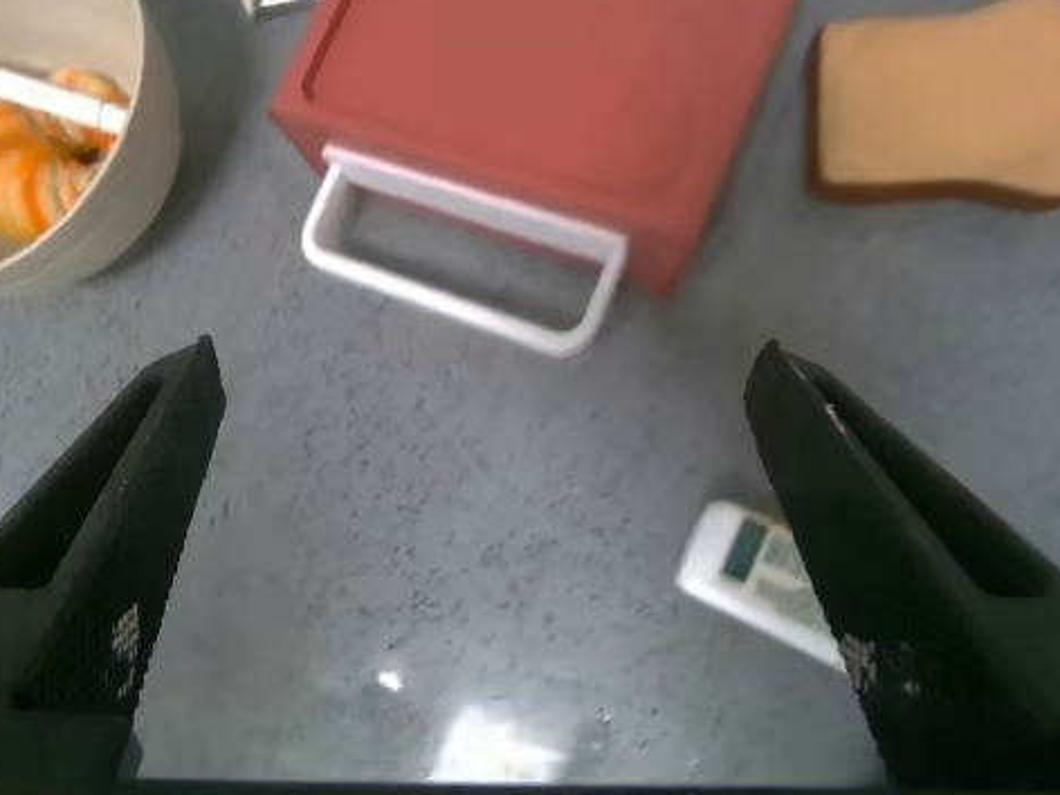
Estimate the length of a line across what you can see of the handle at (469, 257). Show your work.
Real size ≈ 14.8 cm
Edge pixels: (311, 208), (609, 301)
Apparent size = √((609 - 311)² + (301 - 208)²) = 312 px
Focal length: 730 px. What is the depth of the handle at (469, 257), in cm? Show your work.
Depth = focal length × real size / apparent size = 730 × 14.8 / 312 = 34.6 cm
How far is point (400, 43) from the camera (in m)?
0.323
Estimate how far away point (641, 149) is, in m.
0.291
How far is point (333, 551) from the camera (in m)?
0.368
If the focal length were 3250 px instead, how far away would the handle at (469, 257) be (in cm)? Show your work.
Depth = focal length × real size / apparent size = 3250 × 14.8 / 312 = 154.2 cm
